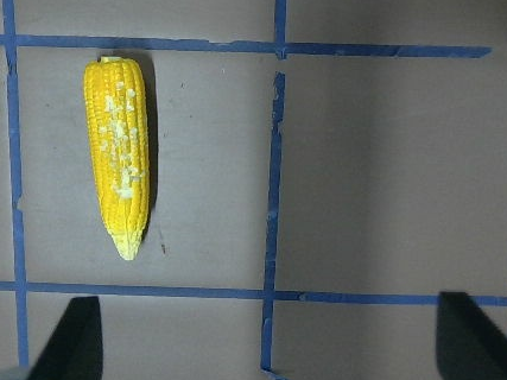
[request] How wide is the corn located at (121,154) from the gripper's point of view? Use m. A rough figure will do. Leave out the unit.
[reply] 0.05
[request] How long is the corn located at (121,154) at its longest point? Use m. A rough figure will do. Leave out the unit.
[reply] 0.18
